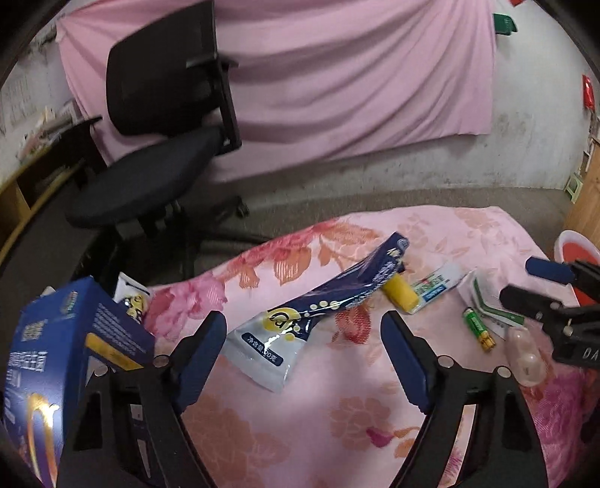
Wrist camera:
Check which of the small white tube at x=437, y=285 and the pink floral cloth at x=338, y=432 is farther from the camera. Format: JSON
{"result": "small white tube"}
Estimate the distance that separates the yellow capsule at x=399, y=295 and the spot at x=132, y=351. (in cm) Format: JSON
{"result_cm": 17.4}
Identify whichever of the yellow capsule at x=399, y=295 and the black office chair at x=158, y=149 lies farther from the camera. Format: JSON
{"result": "black office chair"}
what is distance of the spot at x=473, y=240 to the camera
(in cm) Format: JSON
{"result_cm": 17.5}
Which is nearer in depth, the spot at x=209, y=215 or the blue-and-white sachet wrapper at x=319, y=312? Format: JSON
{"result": "blue-and-white sachet wrapper at x=319, y=312"}
Tell me how far into the scene the spot at x=132, y=351 sits, measured from the camera. (in cm) Format: JSON
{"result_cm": 10.3}
